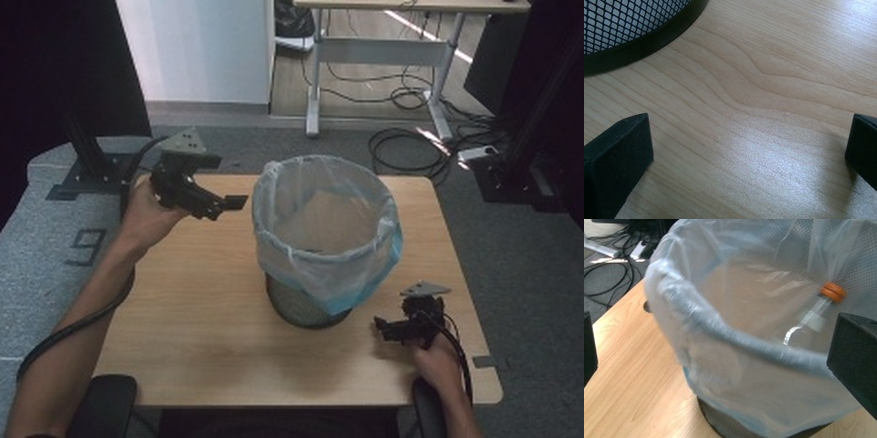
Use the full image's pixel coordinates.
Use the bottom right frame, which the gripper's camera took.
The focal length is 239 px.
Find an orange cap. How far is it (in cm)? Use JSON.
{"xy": [832, 292], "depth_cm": 28.6}
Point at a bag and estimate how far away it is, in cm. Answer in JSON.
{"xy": [793, 279], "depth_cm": 31.3}
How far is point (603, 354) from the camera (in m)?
0.465
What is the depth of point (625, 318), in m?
0.525
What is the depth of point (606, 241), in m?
1.982
